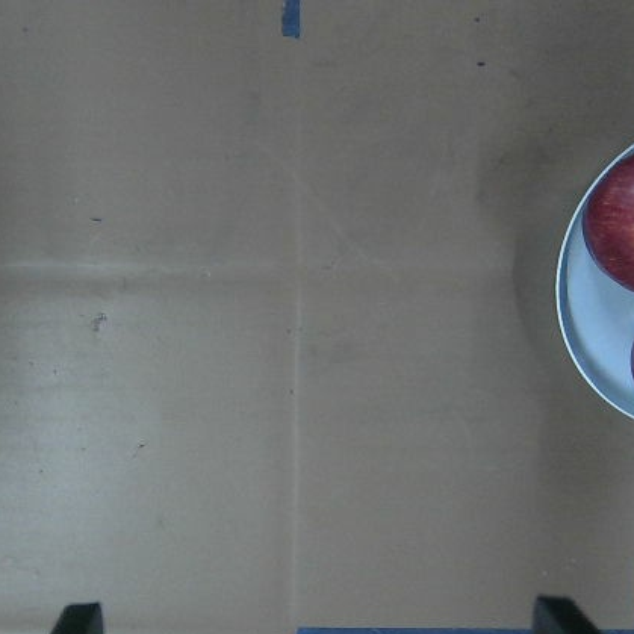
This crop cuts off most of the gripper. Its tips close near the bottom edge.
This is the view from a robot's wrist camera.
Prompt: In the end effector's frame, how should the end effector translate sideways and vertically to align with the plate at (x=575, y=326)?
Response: It's 17 centimetres to the right and 5 centimetres up.

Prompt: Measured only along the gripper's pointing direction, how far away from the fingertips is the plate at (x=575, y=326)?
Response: About 25 centimetres, forward only.

